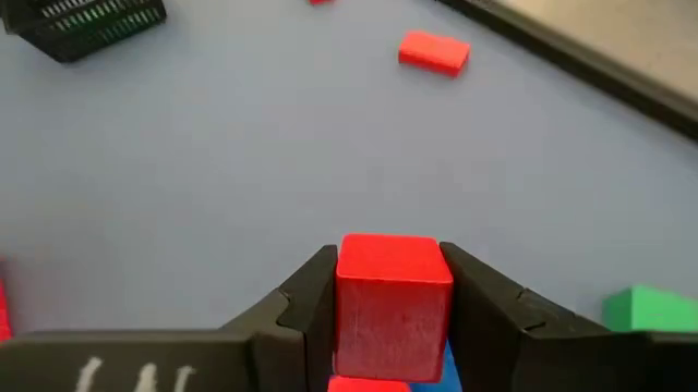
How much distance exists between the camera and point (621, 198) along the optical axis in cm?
24.2

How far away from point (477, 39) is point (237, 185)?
0.259 metres

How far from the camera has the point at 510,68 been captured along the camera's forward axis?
1.025 ft

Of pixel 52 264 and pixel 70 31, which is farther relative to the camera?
pixel 70 31

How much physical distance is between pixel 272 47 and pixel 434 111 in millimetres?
182

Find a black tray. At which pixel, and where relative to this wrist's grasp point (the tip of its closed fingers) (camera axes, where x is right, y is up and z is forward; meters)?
(82,27), offset (-0.285, 0.193, 0.249)

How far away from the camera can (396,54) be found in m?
0.335

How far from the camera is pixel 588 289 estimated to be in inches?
8.47

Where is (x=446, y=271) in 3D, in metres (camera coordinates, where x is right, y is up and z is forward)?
(0.024, -0.018, 0.087)

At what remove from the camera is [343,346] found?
8.4 cm

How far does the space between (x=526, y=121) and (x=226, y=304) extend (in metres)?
0.264

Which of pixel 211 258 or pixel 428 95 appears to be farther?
pixel 428 95

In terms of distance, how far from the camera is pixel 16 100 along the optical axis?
356 millimetres

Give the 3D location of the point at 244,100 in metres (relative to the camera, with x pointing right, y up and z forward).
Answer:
(-0.097, 0.090, 0.324)

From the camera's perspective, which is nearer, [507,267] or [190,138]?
[507,267]

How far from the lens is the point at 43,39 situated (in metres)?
0.348

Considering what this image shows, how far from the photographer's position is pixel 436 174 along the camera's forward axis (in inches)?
10.46

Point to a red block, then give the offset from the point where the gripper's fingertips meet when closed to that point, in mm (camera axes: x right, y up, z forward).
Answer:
(393, 285), offset (-1, -2, -28)

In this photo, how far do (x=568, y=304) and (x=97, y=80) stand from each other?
0.458 meters
